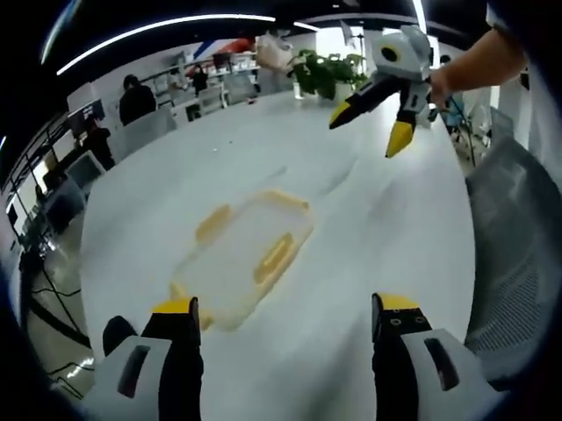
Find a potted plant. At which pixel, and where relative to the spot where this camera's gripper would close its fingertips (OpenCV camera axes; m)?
(327, 78), offset (0.179, -0.620, 0.511)

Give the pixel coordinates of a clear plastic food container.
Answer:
(244,260)

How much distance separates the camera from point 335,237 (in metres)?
0.218

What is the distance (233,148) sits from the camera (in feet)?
1.475

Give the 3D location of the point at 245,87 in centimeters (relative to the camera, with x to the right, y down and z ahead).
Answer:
(-58.8, -181.0, 223.6)

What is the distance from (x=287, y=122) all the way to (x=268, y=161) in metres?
0.285

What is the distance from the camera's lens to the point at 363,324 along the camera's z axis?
138 millimetres

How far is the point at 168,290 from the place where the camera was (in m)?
0.176

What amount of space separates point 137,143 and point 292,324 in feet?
3.914

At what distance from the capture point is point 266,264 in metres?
0.164

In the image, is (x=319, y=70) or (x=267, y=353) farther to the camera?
(x=319, y=70)

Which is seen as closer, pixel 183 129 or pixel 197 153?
pixel 197 153

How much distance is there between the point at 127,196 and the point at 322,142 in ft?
1.719

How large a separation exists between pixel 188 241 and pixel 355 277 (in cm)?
21.7

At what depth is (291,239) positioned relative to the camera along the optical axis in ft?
0.629

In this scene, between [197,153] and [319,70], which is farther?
[319,70]

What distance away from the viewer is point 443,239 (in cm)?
18.8

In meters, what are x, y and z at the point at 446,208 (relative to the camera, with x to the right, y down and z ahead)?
(0.272, -0.005, 0.228)

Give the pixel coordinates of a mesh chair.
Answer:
(519, 264)

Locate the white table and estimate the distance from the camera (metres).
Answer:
(351, 253), 0.198 metres

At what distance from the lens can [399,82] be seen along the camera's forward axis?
19.0 cm
